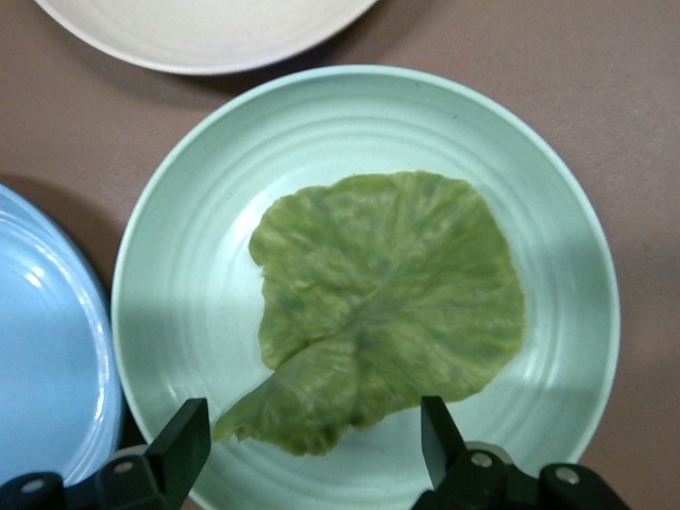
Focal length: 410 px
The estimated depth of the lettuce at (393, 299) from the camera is 16.9 cm.
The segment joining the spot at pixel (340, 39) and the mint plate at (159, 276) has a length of 12.7 cm.
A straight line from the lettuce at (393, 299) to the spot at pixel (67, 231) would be 15.7 cm long.
